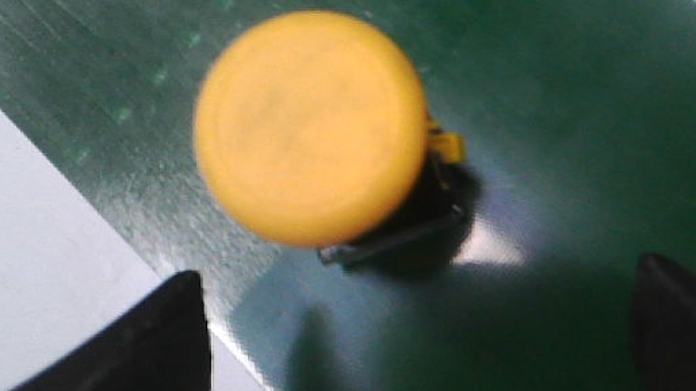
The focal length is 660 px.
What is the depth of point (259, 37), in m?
0.089
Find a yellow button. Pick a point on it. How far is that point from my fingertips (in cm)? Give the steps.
Where the fingertips would meet: at (430, 314), depth: about 11.7 cm
Yellow button: at (310, 114), depth: about 8.5 cm
Ahead = object depth - fingertip depth = 8.5 - 11.7 = -3.2 cm
Right of the fingertips: about -1.6 cm
Down from the fingertips: about -3.4 cm
Total distance = sqrt(ahead^2 + right^2 + down^2) = sqrt((-3.2)^2 + (-1.6)^2 + (-3.4)^2) = 4.9 cm
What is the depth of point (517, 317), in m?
0.166
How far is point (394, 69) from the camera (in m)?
0.086
